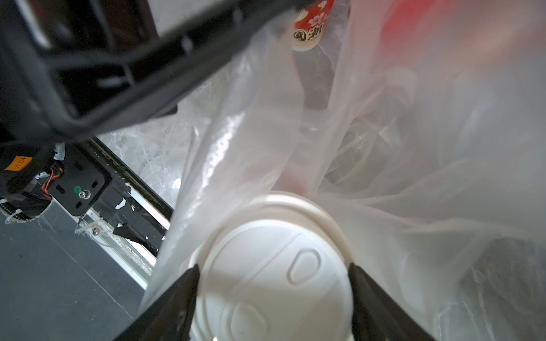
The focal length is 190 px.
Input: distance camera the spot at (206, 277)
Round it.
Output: 8 cm
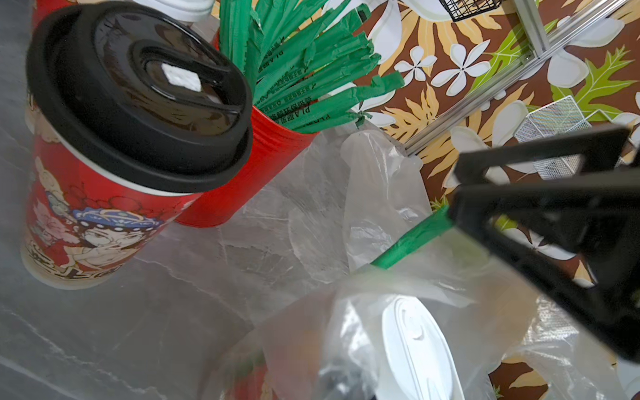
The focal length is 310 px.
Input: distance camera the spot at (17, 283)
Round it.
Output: 22 cm
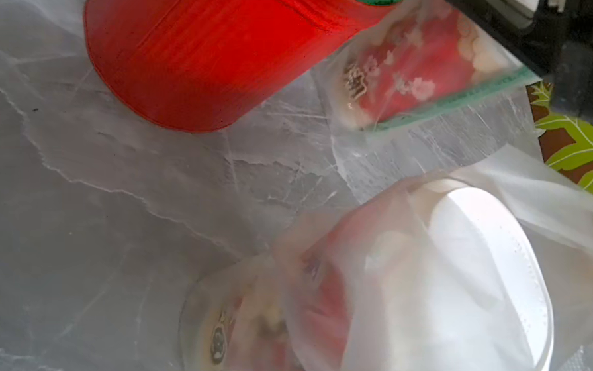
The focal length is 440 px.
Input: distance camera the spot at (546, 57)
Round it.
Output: 12 cm
